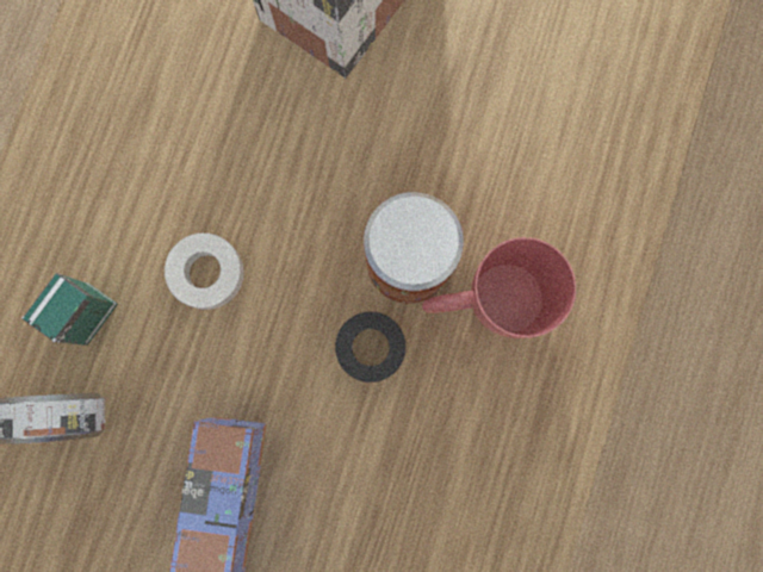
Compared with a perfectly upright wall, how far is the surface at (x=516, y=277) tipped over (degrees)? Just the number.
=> 90
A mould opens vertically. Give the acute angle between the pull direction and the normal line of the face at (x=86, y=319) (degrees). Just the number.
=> 90
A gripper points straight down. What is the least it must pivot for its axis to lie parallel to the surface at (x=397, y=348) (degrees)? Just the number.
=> 90
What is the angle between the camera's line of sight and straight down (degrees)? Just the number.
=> 7
